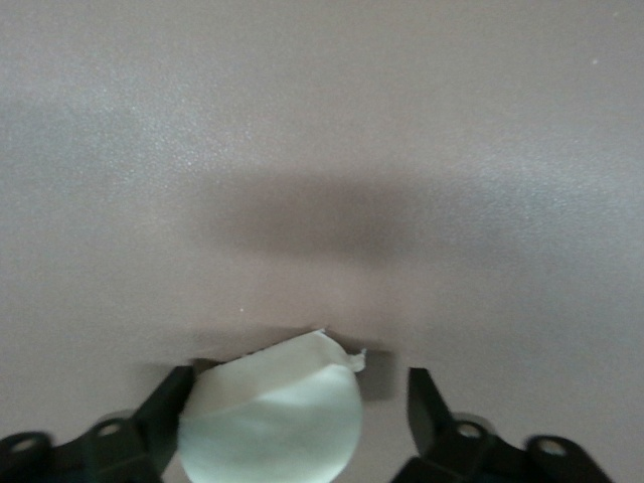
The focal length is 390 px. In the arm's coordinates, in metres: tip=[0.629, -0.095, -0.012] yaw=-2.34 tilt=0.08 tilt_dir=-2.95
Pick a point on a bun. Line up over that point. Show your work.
Bun: at (272, 428)
Spot straight below the gripper: (300, 393)
Error right in the image: about -0.009 m
Error up in the image: about 0.009 m, after correcting for the viewing angle (in raw pixels, the point is below the landing spot)
Image right, in the arm's axes = (cos(yaw), sin(yaw)) = (cos(-2.34), sin(-2.34)) = (-0.696, -0.718)
Image up, in the arm's axes = (-sin(yaw), cos(yaw)) = (0.718, -0.696)
Move = error right * image right + error up * image up = -0.009 * (-0.696, -0.718) + 0.009 * (0.718, -0.696) = (0.013, 0.000) m
Target = tip + move = (0.629, -0.095) + (0.013, 0.000) = (0.642, -0.095) m
Length of the move = sqrt(0.013^2 + 0.000^2) = 0.013 m
Lined up before the move (within 0.02 m)? 0.013 < 0.02, so yes
